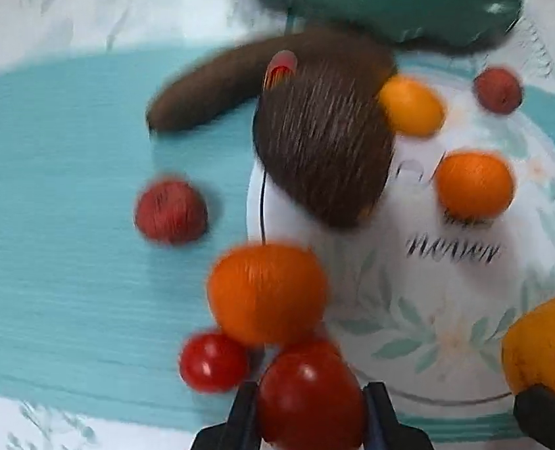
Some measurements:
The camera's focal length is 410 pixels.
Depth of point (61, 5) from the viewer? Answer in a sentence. It's about 29.2cm away.
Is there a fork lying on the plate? No, there isn't.
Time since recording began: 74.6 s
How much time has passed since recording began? 74.6 seconds
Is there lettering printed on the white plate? Yes, there is dark lettering on the plate.
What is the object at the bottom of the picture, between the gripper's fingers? A red tomato.
